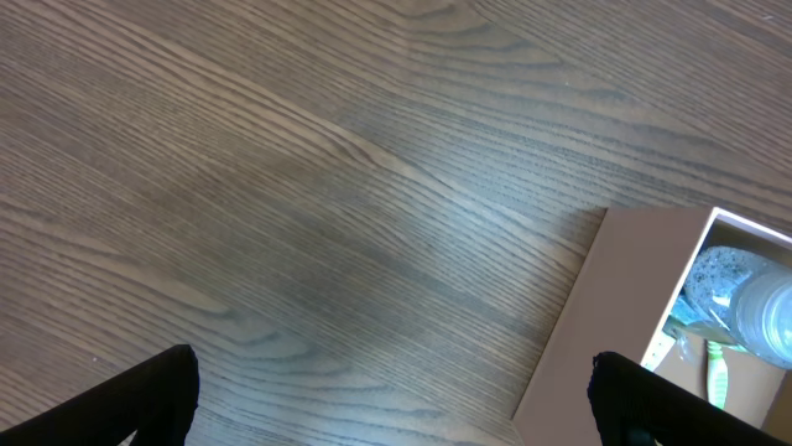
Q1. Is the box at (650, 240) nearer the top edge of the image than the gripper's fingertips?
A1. Yes.

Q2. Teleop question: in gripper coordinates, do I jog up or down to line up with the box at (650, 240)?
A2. Shift down.

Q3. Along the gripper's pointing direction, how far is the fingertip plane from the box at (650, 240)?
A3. Looks like 14.5cm.

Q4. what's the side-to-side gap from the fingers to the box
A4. Approximately 15.5cm to the right.

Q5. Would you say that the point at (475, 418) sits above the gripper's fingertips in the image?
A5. No.

